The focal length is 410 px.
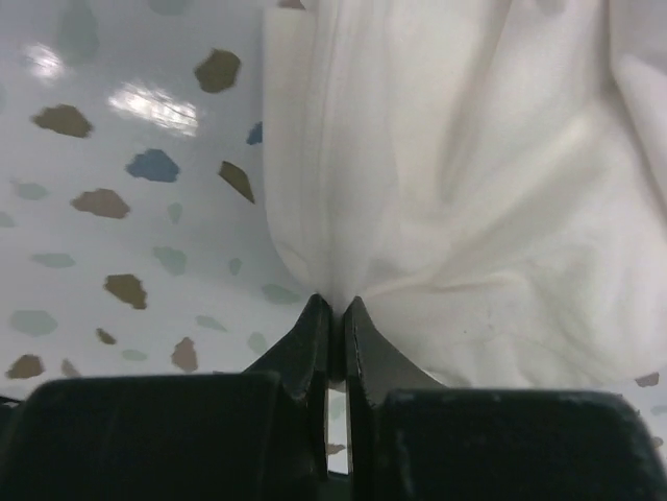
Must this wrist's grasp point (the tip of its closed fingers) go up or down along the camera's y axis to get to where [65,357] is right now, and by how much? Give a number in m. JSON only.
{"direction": "down", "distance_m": 0.029}

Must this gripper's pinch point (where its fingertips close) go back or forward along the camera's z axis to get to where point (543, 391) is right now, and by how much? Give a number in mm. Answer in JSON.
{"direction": "back", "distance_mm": 116}

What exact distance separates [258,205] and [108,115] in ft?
0.196

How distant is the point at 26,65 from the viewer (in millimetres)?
133

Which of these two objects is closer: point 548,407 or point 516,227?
point 548,407

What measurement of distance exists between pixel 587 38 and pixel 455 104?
0.048 meters

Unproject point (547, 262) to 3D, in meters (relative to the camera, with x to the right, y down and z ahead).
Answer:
(0.088, 0.002, 0.174)

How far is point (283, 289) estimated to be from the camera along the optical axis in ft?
0.580

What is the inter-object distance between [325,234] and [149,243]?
0.234 ft

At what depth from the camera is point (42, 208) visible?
155 mm

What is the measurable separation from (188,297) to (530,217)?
147mm

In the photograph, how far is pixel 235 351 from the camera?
0.191 m

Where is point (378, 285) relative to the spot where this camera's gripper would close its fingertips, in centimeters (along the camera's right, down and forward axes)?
(1.7, -0.6, 2.3)

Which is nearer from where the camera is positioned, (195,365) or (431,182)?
(431,182)

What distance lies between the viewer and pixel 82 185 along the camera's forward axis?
0.498 feet

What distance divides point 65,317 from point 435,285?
0.531 feet

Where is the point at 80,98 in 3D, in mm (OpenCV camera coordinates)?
(-89, -54, 138)

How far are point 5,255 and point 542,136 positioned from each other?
0.705 feet

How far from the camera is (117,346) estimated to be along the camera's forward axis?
18.6 cm

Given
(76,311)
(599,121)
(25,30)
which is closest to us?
(25,30)

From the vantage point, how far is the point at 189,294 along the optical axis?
0.175m

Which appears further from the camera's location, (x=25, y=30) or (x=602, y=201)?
(x=602, y=201)

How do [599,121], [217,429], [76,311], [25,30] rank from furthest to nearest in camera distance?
[76,311], [599,121], [25,30], [217,429]

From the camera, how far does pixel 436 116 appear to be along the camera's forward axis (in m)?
0.148

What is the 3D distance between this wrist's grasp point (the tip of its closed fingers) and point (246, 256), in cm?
4.6

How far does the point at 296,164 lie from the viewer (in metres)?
0.151

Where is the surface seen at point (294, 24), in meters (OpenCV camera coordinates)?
(-0.015, -0.075, 0.131)
